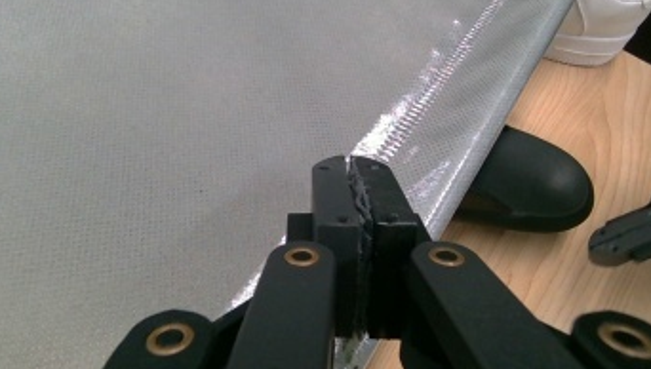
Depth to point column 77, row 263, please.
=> About 5.3 in from the camera.
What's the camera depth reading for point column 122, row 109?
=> 6.6 in, roughly.
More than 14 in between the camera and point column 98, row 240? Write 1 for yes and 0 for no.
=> 0
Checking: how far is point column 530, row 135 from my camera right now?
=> Around 13.4 in.
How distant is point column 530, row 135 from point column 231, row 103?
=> approx 10.3 in
